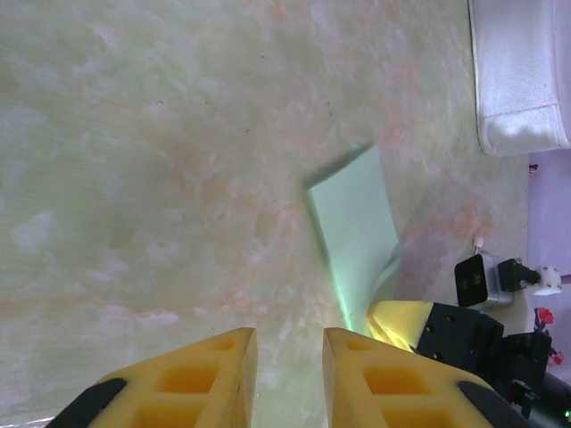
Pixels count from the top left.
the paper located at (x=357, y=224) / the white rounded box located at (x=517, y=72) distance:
33.3 centimeters
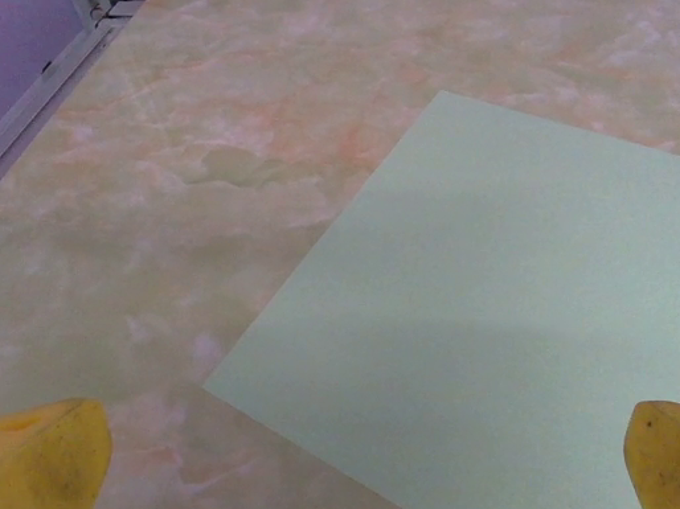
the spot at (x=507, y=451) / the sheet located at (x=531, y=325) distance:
4.7 centimeters
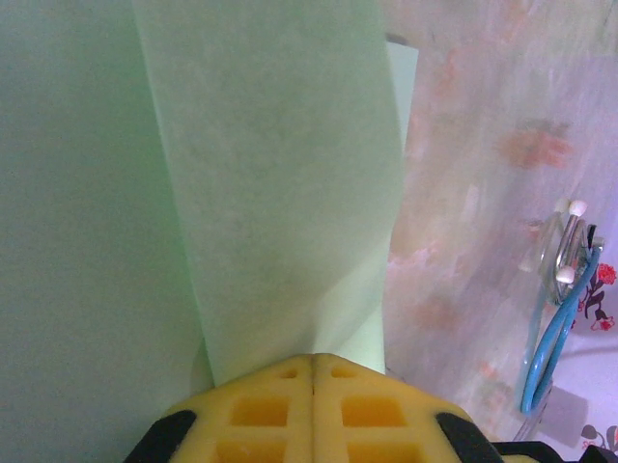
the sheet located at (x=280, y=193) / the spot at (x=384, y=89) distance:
3.6 centimeters
